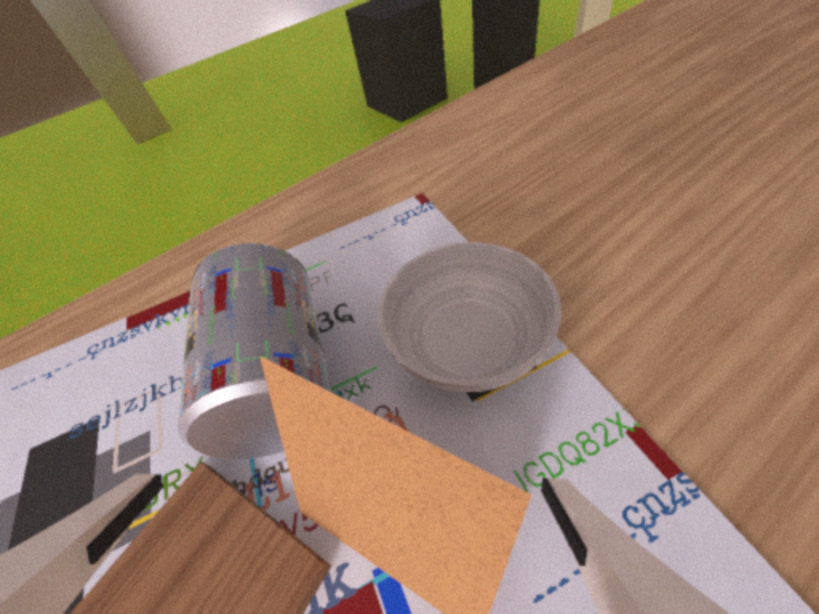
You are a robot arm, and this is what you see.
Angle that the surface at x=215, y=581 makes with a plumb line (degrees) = 90
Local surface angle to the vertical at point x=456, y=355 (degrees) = 90
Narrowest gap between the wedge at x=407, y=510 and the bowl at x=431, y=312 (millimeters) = 45
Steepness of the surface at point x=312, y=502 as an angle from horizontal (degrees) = 70
